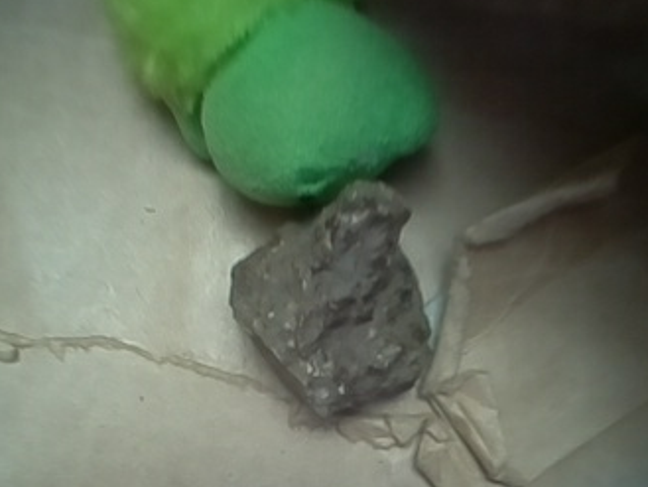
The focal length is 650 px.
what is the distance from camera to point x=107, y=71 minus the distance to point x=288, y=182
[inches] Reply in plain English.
The gap is 1.0in.

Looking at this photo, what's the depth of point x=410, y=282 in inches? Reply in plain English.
I'd estimate 4.4in.

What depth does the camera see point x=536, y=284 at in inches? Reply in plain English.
It's about 5.0in away.

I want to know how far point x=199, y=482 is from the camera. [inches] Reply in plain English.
Point x=199, y=482 sits about 4.4in away.

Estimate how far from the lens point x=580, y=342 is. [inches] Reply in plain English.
About 4.9in from the camera.

